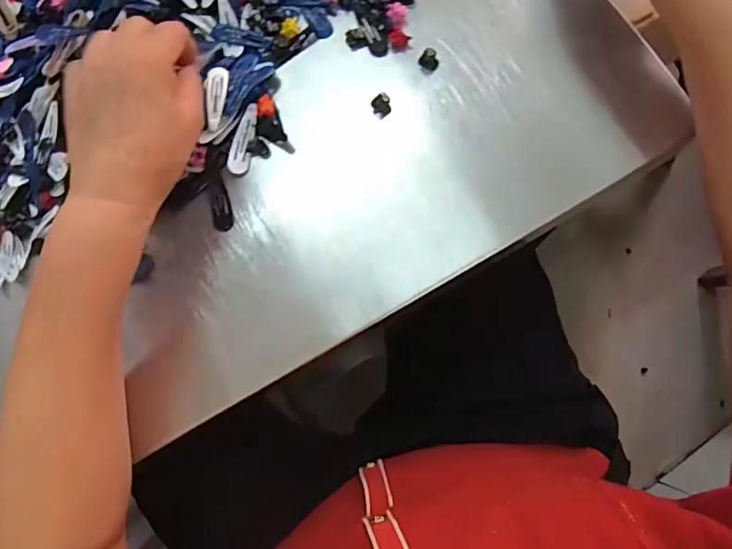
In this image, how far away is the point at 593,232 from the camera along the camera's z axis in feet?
3.588

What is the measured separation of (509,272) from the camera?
0.498 m

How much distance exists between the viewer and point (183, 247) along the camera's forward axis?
35.1cm

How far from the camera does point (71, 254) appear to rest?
261 millimetres

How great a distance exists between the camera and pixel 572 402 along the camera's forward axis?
18.31 inches

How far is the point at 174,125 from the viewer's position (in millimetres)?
287

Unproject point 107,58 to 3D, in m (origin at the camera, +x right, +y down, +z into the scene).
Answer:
(-0.138, -0.125, 0.276)

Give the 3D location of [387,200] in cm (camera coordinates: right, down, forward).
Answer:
(4.3, -14.4, 110.4)

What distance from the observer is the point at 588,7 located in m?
0.376

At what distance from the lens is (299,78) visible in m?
1.114

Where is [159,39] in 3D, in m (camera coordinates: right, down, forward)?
(-0.114, -0.140, 0.295)

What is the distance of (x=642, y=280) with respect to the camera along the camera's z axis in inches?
42.68
